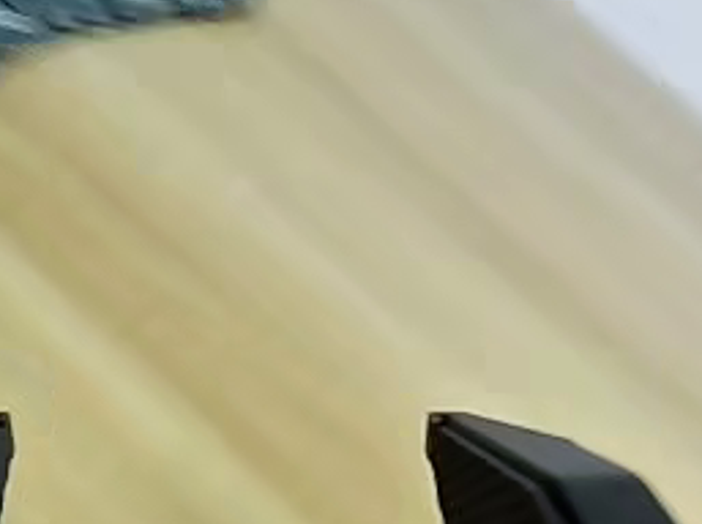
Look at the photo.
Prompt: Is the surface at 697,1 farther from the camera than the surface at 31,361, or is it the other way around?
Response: the surface at 697,1

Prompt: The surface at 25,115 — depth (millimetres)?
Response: around 196 millimeters

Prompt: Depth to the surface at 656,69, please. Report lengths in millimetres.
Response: around 663 millimeters

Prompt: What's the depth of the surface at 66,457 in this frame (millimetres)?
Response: around 135 millimeters

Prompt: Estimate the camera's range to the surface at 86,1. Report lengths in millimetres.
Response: around 256 millimeters

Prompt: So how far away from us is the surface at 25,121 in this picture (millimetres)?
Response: around 194 millimeters

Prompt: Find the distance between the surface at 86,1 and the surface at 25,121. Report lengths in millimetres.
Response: around 77 millimeters

